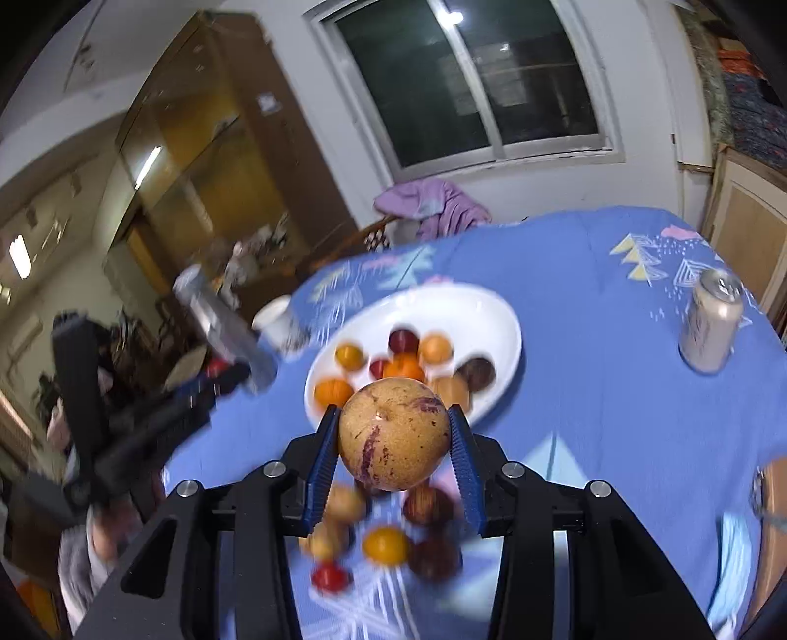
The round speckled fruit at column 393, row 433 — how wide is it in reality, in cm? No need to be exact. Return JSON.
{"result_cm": 4}
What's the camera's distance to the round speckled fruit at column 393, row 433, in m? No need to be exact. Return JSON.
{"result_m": 0.10}
